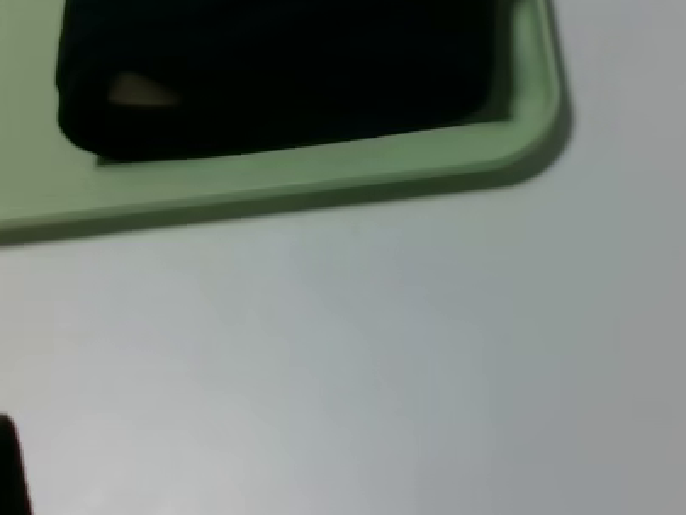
Tell me the distance from the viewpoint to pixel column 279, row 254. Around 40.5 cm.
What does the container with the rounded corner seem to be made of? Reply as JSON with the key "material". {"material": "plastic"}
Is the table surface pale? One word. Yes
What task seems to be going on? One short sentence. A dark item seems to be getting put into or taken out of a green tray.
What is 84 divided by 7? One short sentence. 84 divided by 7 is 12.
Estimate the distance from the camera to pixel column 515, row 172. The depth is 40.5 cm.
